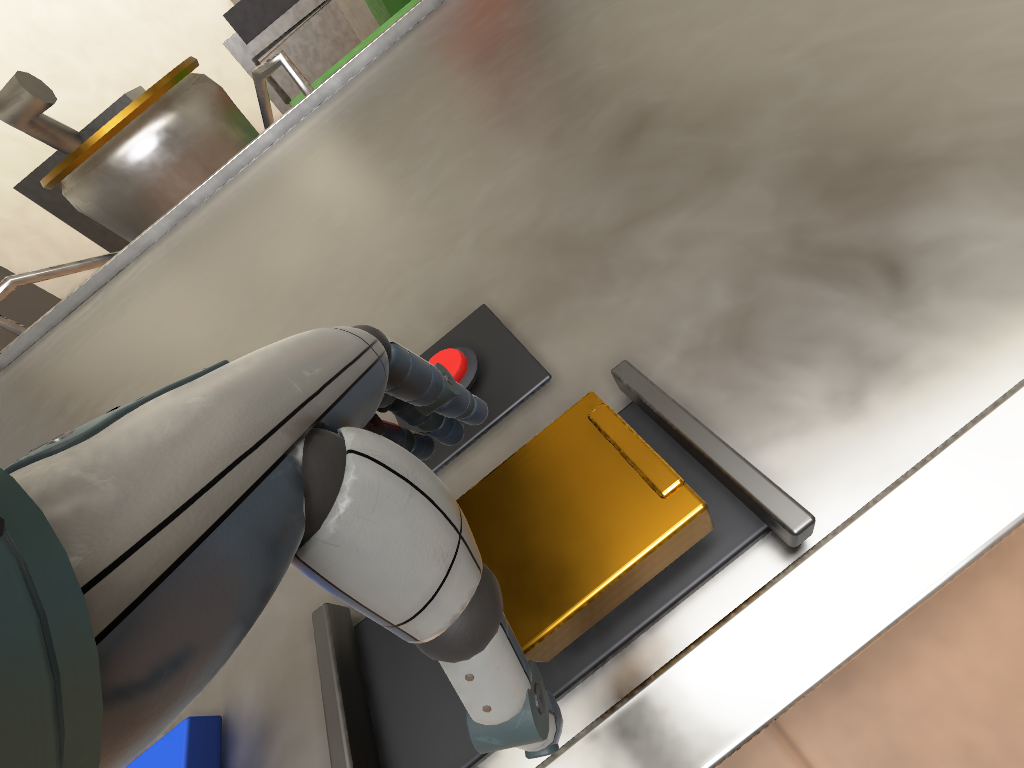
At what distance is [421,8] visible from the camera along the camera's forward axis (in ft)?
3.615

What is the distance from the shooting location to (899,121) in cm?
24.0

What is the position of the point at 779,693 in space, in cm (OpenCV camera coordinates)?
(7.4, 8.5, 11.7)

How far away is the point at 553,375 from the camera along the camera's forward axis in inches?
10.04

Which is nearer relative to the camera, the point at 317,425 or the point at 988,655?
the point at 317,425

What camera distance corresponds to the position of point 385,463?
81 mm

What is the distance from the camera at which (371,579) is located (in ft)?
0.256

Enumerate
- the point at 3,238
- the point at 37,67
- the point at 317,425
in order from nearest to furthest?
the point at 317,425
the point at 37,67
the point at 3,238

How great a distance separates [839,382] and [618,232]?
0.171m

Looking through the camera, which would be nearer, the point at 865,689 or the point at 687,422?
the point at 687,422

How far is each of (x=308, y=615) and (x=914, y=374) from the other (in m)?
0.317

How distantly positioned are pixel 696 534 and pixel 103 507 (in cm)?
15.2

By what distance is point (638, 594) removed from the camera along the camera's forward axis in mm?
165

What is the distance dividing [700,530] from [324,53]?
518.5 cm

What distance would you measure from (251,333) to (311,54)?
472.5 centimetres

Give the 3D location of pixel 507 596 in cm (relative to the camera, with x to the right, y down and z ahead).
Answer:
(-0.2, 7.4, 14.8)

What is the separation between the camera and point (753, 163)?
0.901 feet

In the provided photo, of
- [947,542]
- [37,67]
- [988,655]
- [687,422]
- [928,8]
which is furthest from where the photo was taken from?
[37,67]

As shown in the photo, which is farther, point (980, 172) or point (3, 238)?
point (3, 238)

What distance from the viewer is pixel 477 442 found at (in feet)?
0.832

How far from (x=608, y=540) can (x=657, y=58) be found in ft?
1.537

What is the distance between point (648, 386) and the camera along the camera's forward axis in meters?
0.192

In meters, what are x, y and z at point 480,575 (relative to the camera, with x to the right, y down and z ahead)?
(-0.007, 0.043, 0.095)
